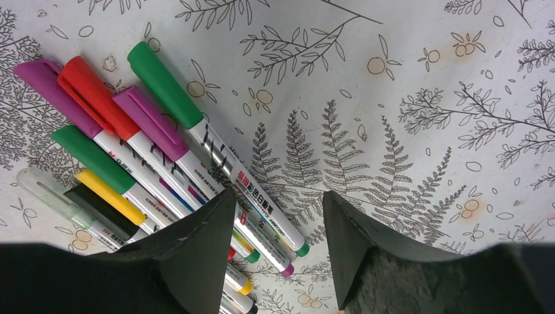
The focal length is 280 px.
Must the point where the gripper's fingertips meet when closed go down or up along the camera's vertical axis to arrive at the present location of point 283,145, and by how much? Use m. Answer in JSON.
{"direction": "up", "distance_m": 0.026}

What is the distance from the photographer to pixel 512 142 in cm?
15.4

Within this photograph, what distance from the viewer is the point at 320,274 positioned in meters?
0.190

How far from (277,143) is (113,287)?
11.1 cm

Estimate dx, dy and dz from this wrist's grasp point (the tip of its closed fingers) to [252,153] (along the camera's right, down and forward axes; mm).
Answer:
(-14, -22, 4)

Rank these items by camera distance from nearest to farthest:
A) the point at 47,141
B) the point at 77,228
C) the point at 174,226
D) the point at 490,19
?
the point at 174,226 → the point at 490,19 → the point at 47,141 → the point at 77,228

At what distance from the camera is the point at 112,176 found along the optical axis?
14.3 centimetres

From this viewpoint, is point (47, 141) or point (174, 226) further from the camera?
point (47, 141)

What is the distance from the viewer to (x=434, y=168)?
6.27 inches

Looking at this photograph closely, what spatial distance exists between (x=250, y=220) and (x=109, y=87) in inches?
3.97

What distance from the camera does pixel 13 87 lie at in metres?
0.137

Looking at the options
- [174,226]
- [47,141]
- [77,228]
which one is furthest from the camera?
[77,228]

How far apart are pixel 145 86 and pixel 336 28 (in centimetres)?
9.4

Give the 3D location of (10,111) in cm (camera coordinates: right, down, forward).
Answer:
(-13.6, -2.5, 14.1)

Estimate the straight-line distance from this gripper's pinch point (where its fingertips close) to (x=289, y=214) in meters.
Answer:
0.026

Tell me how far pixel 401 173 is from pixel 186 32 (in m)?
0.133

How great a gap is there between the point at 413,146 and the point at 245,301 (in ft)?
0.478

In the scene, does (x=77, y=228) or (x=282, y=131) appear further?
(x=77, y=228)

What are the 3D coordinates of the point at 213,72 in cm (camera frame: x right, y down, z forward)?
(-3.2, -4.2, 13.6)

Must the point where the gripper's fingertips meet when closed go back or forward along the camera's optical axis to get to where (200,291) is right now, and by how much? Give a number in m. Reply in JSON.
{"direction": "back", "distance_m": 0.062}

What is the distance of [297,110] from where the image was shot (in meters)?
0.144

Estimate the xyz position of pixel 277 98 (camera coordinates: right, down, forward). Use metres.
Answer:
(-0.001, -0.031, 0.141)

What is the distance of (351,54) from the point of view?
0.438 feet

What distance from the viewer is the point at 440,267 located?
0.144 ft

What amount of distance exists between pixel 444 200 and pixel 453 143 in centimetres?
3.7

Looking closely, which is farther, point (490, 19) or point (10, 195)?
point (10, 195)

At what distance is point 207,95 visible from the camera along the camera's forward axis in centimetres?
14.0
